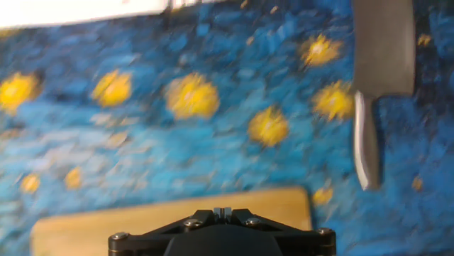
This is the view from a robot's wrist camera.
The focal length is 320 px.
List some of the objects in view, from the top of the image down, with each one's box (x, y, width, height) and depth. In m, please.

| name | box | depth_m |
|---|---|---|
| metal cleaver knife | [352, 0, 64, 190] | 0.423 |
| wooden cutting board | [31, 188, 281, 68] | 0.390 |

